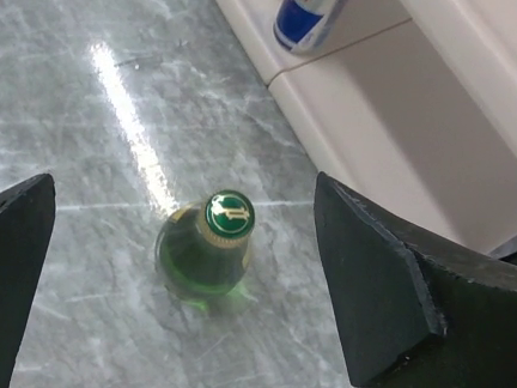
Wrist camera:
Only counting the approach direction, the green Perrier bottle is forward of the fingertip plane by 5 cm.
